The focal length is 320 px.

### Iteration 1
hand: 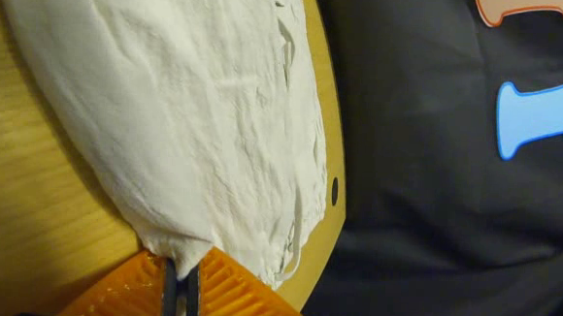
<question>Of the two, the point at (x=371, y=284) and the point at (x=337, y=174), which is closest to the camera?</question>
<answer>The point at (x=337, y=174).</answer>

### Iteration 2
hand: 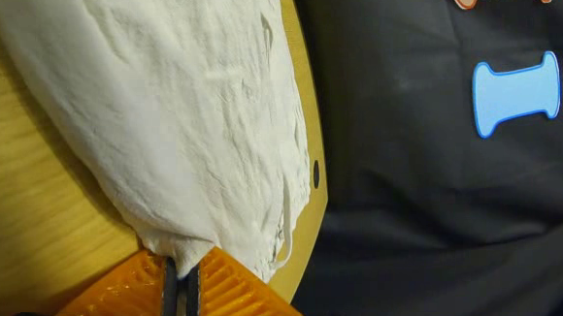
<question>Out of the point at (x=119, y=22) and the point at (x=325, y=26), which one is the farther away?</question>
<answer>The point at (x=325, y=26).</answer>
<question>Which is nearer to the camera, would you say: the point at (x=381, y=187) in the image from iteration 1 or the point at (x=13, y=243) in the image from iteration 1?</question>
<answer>The point at (x=13, y=243) in the image from iteration 1.</answer>
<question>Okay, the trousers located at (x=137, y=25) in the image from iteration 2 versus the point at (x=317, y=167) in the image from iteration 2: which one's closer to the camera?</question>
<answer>The trousers located at (x=137, y=25) in the image from iteration 2.</answer>

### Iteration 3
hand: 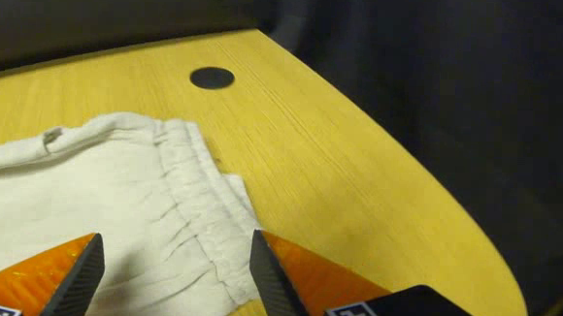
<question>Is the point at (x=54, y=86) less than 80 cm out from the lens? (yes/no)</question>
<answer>Yes.</answer>
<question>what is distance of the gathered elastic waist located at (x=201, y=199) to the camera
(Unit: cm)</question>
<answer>19.7 cm.</answer>

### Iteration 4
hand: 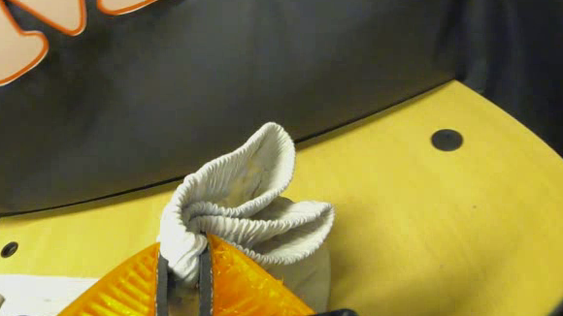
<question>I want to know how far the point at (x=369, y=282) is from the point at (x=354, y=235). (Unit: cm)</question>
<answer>7.9 cm.</answer>
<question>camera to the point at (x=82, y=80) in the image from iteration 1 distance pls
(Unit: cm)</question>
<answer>7.6 cm.</answer>
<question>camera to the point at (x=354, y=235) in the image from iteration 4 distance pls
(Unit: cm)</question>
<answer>37.8 cm.</answer>
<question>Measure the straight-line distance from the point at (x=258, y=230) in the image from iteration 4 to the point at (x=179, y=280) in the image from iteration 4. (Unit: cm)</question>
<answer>6.3 cm.</answer>
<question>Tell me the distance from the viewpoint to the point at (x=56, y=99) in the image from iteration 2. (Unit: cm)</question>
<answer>7.2 cm.</answer>
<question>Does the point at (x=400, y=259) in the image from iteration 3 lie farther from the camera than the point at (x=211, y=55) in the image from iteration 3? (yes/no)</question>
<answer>No.</answer>
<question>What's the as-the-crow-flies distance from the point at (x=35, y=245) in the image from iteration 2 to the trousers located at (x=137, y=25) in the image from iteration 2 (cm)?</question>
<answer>9.2 cm.</answer>
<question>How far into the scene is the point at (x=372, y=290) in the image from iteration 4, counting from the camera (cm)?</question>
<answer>30.5 cm.</answer>
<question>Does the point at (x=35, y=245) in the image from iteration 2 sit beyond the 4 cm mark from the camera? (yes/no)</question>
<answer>Yes.</answer>
